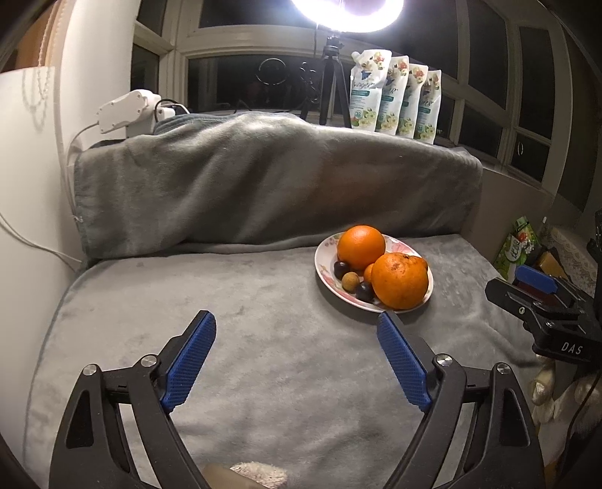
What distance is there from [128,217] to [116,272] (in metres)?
0.093

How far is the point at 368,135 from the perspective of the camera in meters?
0.326

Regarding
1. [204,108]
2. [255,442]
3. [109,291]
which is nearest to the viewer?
[255,442]

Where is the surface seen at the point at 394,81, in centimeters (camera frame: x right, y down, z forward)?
(24.2, -41.8, 42.4)

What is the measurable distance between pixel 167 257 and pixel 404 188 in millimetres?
433

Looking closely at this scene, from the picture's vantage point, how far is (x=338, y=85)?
1.145ft

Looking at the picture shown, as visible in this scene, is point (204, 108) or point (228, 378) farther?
point (204, 108)

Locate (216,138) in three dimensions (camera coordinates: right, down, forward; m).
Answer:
(-0.110, -0.153, 0.277)

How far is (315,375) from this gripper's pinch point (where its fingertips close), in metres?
0.122

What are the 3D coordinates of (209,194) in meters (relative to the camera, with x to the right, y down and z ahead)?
(-0.124, -0.078, 0.305)

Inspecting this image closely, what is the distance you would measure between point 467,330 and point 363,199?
10.61 inches

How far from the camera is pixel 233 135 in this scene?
0.933 ft

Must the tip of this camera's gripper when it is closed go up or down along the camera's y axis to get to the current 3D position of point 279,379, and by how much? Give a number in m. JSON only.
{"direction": "down", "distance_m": 0.094}

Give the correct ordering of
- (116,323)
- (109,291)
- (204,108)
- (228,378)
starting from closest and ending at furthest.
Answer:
(228,378)
(116,323)
(109,291)
(204,108)

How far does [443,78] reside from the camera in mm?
852

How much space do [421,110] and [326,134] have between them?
39.3 cm

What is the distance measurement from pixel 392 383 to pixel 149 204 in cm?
39.7

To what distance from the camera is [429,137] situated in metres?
0.498

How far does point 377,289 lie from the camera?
251 millimetres

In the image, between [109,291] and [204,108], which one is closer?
[109,291]

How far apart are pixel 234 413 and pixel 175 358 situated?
0.144 m

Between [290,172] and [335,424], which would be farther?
[290,172]

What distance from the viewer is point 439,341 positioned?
235 mm

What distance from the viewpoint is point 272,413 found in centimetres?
17.2

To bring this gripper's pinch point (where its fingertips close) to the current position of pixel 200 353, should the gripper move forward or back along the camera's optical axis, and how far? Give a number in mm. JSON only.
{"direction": "back", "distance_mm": 39}

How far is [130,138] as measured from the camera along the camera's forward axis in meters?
0.255

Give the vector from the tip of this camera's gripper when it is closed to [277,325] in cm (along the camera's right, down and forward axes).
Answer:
(-2.3, 5.4, 13.0)
